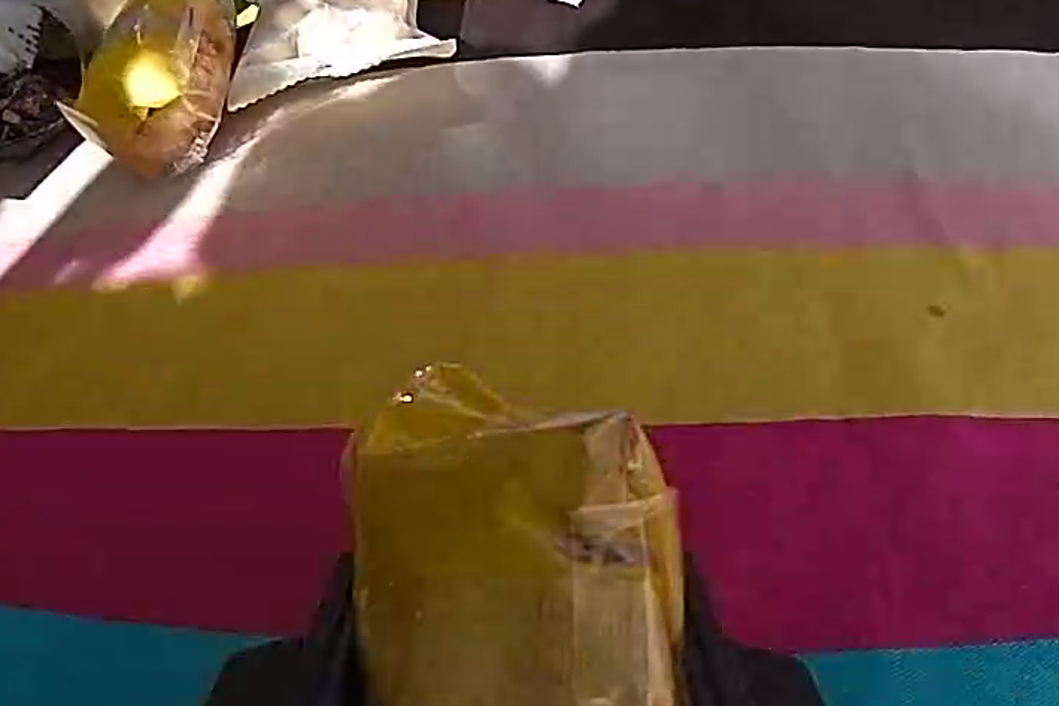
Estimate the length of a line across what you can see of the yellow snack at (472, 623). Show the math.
Actual size ≈ 3.6 cm
Opposite edges: (355, 623), (688, 625)
Size in pixels = √((688 - 355)² + (625 - 623)²) = 333 px
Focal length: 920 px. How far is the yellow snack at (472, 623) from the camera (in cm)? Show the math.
Depth = focal length × actual size / size in pixels = 920 × 3.6 / 333 = 9.9 cm
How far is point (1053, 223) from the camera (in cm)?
18.0
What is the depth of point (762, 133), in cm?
21.4
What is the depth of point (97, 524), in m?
0.166
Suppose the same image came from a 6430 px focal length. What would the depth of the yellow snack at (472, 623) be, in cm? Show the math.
Depth = focal length × actual size / size in pixels = 6430 × 3.6 / 333 = 69.5 cm
